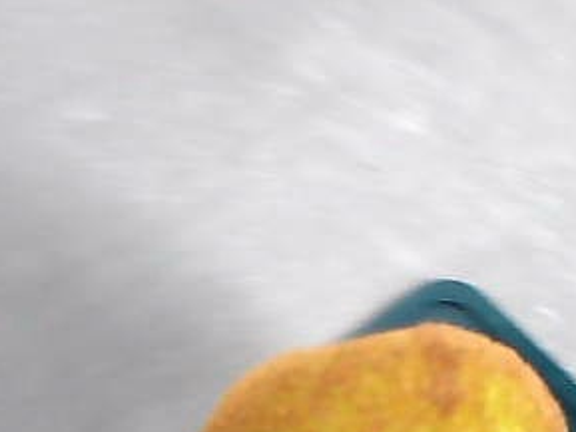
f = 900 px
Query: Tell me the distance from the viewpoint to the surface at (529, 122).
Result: 51.7 centimetres.
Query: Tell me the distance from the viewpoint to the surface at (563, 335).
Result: 43.6 centimetres.
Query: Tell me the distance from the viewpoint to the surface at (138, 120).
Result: 51.5 centimetres.
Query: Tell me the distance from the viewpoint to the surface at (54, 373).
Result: 42.6 centimetres.
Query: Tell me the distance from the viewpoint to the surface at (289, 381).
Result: 11.4 centimetres.
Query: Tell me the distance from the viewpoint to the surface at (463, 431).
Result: 10.2 centimetres.
